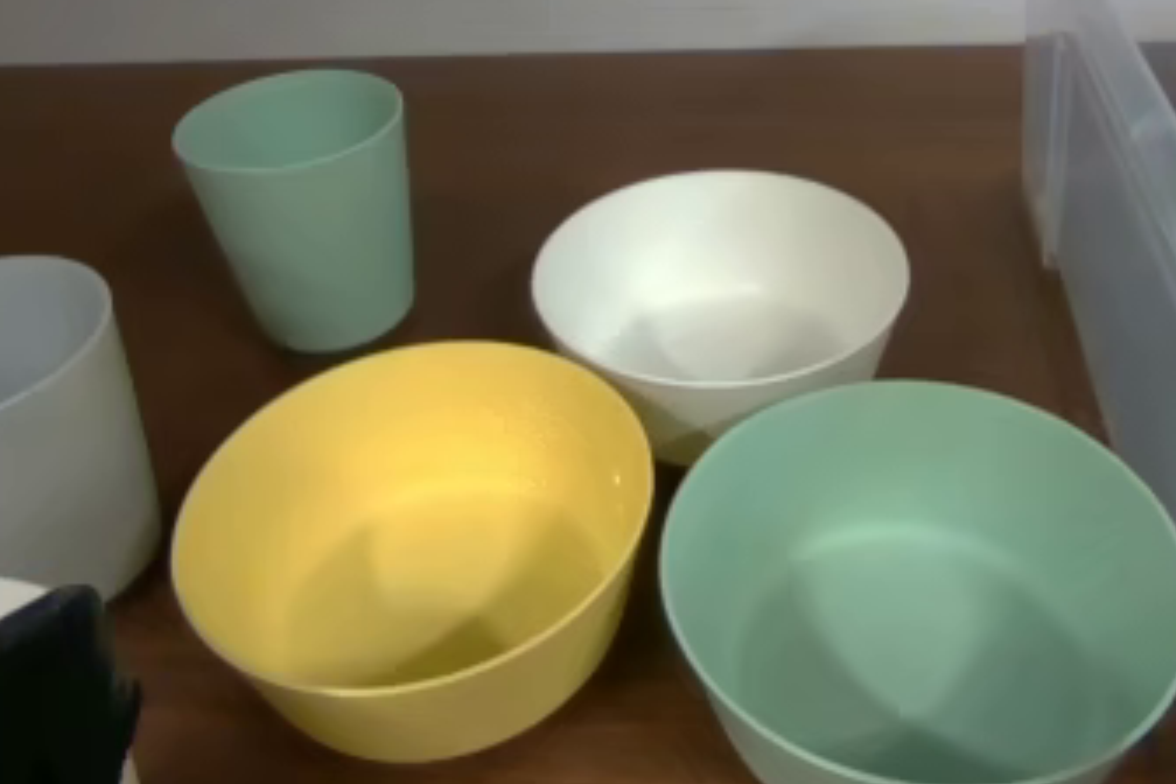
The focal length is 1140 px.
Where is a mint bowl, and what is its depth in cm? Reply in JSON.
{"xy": [929, 607], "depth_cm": 30.1}
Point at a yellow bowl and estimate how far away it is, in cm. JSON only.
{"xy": [414, 537], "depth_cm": 31.1}
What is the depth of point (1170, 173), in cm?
25.8
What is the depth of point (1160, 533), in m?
0.259
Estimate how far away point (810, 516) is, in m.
0.315
